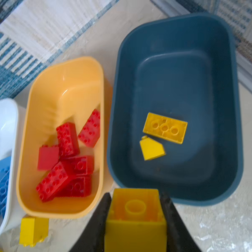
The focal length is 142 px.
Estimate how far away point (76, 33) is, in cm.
38.8
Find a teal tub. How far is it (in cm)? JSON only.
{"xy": [175, 71], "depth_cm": 26.2}
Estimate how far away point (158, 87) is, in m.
0.267
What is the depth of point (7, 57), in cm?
34.7
